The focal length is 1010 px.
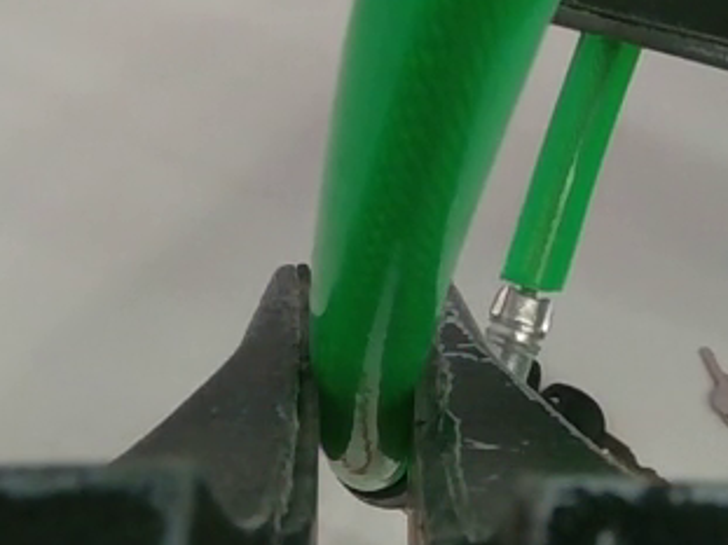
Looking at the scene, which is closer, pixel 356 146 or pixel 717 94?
pixel 356 146

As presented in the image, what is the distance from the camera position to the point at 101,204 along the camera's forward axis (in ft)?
1.37

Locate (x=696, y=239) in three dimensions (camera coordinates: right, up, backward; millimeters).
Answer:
(134, 14, -402)

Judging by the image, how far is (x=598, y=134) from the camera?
0.20m

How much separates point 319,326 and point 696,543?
0.214 ft

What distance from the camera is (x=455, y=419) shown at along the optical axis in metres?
0.09

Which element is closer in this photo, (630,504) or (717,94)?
(630,504)

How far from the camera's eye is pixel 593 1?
0.596 feet

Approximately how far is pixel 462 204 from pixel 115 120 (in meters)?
0.40

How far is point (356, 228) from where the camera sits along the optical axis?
86 mm

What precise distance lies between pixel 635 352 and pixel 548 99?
158mm

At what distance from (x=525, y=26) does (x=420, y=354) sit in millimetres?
37

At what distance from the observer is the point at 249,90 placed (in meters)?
0.48

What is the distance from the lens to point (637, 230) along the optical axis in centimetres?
40.5

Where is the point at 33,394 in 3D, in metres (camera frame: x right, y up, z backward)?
(-0.111, -0.040, -0.347)

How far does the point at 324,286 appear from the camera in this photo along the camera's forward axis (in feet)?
0.31

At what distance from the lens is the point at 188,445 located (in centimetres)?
8.4

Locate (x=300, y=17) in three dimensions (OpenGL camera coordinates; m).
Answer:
(-0.033, 0.136, -0.525)

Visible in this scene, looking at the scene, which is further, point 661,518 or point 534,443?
point 534,443

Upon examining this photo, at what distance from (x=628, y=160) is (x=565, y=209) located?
258 millimetres

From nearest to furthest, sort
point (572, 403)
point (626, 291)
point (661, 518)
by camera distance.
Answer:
1. point (661, 518)
2. point (572, 403)
3. point (626, 291)

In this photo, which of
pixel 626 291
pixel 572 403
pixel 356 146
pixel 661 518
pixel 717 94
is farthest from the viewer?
pixel 717 94

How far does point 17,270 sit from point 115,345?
0.06 meters
